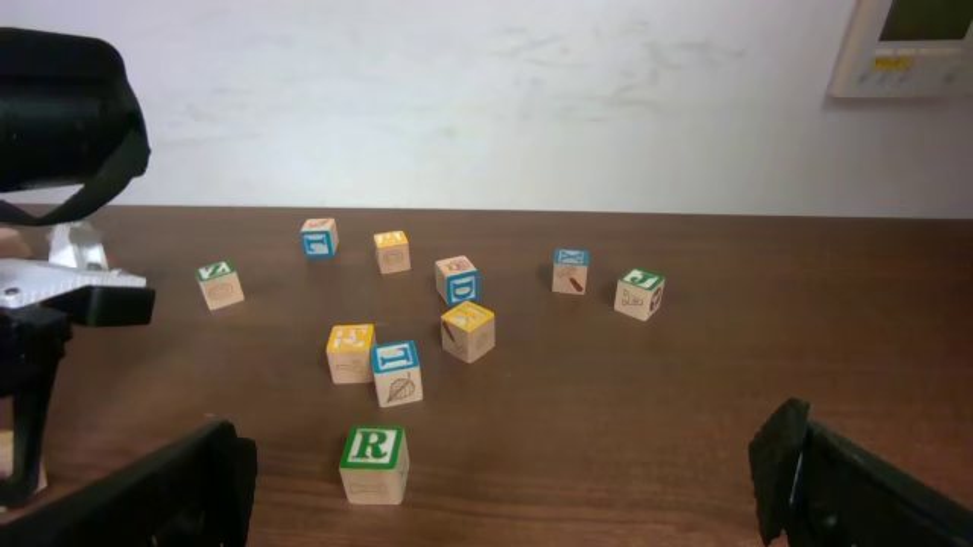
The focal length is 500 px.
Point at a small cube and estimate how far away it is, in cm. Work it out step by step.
Location: (467, 325)
Edge pixels: (468, 303), (468, 362)
Apparent size = 362 − 303 = 59 px
Actual size ≈ 4.5 cm
Distance from the camera = focal length × actual size ÷ apparent size = 500 × 4.5 ÷ 59 = 38.1 cm
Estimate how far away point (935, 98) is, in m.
0.52
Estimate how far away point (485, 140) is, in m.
0.58
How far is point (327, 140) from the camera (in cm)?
59.6
